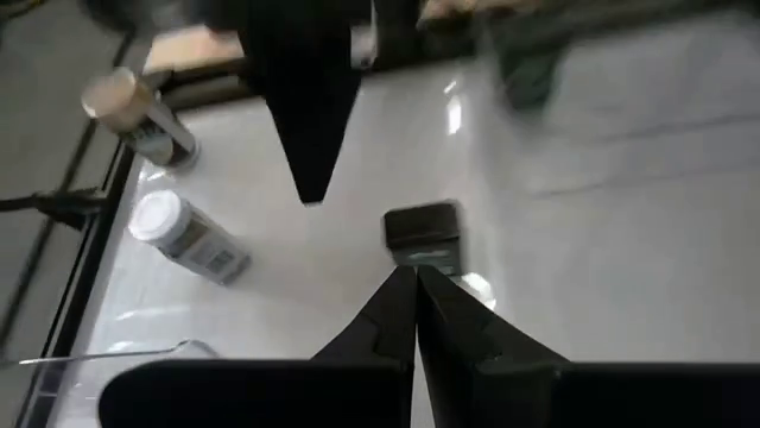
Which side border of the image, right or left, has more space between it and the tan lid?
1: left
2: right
2
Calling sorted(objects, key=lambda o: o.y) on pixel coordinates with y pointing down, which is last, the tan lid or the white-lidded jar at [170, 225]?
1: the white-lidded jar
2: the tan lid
1
